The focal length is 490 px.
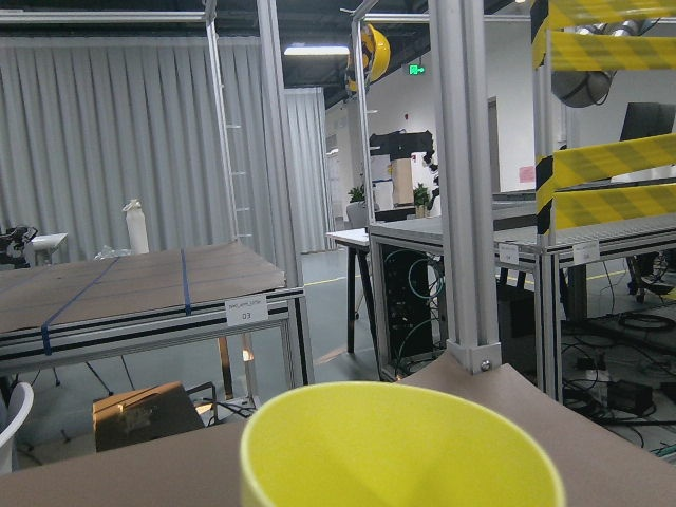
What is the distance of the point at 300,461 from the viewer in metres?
0.157

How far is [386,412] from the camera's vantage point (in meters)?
0.160

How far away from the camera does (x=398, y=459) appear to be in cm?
16.3

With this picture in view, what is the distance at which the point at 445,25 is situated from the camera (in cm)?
46.6

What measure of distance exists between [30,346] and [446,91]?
883mm

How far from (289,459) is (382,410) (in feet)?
0.109

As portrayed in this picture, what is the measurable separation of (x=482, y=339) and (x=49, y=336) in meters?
0.816

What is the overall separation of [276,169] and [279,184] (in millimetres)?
33

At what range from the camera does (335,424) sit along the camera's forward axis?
161mm

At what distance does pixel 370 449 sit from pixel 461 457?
3.0 cm

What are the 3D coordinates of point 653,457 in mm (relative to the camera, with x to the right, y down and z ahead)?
(215, 138, 333)

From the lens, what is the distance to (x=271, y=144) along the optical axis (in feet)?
3.433

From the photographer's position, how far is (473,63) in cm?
47.5

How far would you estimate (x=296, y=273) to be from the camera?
1.067 m

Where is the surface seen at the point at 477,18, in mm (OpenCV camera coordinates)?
(135, -228, 471)

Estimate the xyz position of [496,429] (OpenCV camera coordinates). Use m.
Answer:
(0.045, 0.049, 0.138)

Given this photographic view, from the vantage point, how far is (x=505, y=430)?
0.136m

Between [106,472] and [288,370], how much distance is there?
0.727 meters

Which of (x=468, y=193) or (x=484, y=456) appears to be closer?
(x=484, y=456)
